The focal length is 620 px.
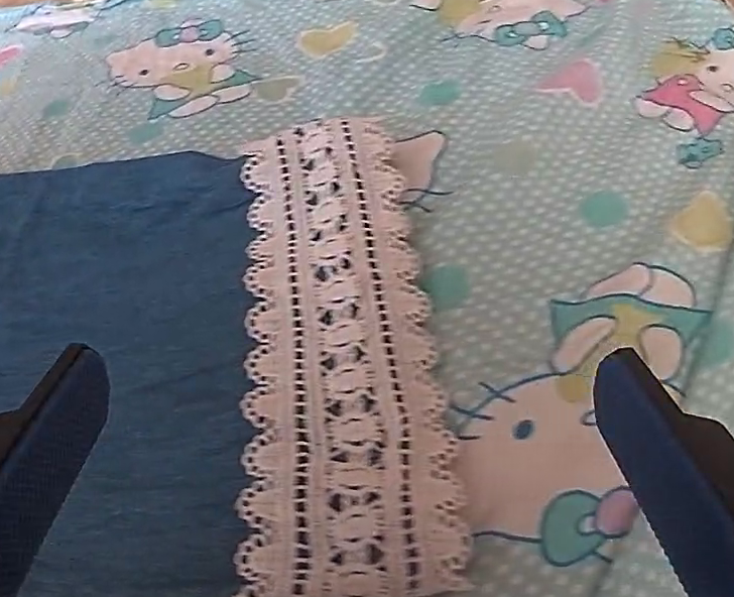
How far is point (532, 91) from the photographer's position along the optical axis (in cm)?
30.0

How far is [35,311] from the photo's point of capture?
25.3 cm

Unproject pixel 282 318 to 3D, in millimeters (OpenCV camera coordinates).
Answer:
(-32, 8, 238)

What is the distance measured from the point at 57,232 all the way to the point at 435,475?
0.214m

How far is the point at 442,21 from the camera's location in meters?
0.345

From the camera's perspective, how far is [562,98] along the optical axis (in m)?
0.290

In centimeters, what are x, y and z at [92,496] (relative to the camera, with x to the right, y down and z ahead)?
(-9.8, 7.6, 20.3)

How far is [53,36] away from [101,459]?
36.8cm

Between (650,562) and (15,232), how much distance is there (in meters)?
0.315

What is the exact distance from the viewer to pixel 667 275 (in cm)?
22.8

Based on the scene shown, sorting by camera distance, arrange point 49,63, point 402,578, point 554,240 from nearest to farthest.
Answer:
point 402,578 < point 554,240 < point 49,63

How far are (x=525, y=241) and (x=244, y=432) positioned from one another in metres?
0.135

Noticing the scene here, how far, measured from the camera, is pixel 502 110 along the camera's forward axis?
0.976ft

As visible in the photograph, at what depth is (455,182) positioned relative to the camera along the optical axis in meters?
0.277

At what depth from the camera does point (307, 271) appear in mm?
246

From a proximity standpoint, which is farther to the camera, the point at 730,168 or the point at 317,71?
the point at 317,71

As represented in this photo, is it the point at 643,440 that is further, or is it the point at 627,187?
the point at 627,187

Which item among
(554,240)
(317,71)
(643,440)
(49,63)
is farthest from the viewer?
(49,63)

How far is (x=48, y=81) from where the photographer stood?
0.384m

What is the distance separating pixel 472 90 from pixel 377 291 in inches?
5.50

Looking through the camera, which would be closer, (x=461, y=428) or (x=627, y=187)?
(x=461, y=428)

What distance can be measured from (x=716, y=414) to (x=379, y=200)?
0.519ft

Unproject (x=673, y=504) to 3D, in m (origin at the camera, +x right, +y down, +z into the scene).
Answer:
(0.045, 0.033, 0.082)
